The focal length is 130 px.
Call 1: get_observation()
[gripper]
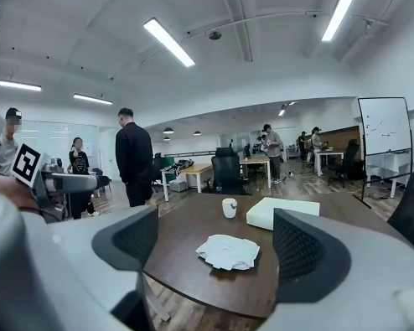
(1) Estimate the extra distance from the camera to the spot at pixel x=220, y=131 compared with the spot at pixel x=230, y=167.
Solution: My estimate is 3.31 metres.
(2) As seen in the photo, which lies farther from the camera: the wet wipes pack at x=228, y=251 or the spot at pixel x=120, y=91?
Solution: That would be the spot at pixel x=120, y=91.
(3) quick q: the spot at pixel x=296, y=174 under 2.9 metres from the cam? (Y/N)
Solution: N.
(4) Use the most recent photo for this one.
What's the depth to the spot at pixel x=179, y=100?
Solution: I'd say 3.65 metres.
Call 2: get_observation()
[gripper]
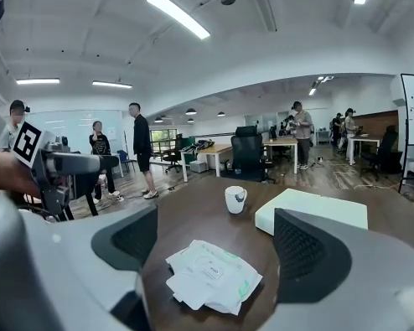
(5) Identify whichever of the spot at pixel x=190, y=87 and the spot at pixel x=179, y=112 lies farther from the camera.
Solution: The spot at pixel x=179, y=112 is farther.
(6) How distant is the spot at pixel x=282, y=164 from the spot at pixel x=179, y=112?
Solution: That's roughly 4.84 metres.
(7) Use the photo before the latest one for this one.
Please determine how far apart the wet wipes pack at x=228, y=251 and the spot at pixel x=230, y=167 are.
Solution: I get 1.90 metres.
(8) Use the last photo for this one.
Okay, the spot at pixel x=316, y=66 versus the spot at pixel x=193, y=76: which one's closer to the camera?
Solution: That's the spot at pixel x=316, y=66.
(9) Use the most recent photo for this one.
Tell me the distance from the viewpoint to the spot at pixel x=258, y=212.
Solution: It's about 0.39 metres away.
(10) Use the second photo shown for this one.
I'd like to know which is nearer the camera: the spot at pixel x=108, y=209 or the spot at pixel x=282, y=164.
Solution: The spot at pixel x=108, y=209 is closest.
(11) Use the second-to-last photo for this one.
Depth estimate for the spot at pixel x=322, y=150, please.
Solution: Its depth is about 3.09 metres.
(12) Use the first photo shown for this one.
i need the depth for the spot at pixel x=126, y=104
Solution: Its depth is about 4.75 metres.
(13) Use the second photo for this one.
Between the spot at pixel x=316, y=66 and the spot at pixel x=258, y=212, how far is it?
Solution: About 3.18 metres, straight-line.
